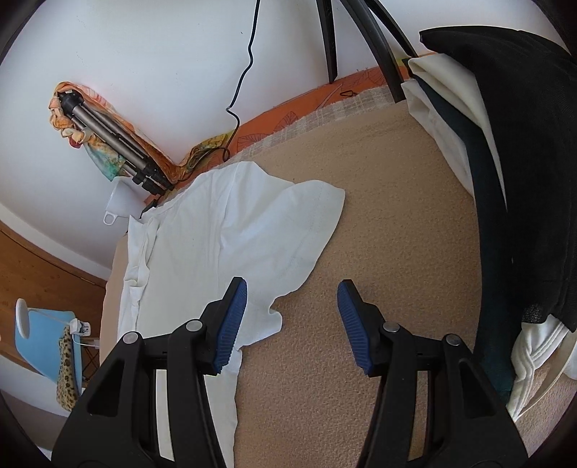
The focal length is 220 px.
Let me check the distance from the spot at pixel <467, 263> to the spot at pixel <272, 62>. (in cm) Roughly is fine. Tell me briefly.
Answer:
Somewhere around 30 cm.
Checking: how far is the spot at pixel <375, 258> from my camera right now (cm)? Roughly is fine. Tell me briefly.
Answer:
The depth is 12 cm.
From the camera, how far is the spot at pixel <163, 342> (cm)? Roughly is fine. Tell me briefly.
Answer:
It's 7 cm away.
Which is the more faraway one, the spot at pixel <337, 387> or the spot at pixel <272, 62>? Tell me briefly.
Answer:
the spot at pixel <272, 62>
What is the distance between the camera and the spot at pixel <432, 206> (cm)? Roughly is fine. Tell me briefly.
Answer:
About 11 cm from the camera.
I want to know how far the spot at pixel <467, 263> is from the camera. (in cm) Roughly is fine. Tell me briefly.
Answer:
Depth: 9 cm.
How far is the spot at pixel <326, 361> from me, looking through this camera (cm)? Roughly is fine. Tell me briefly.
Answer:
I'd say 11 cm.
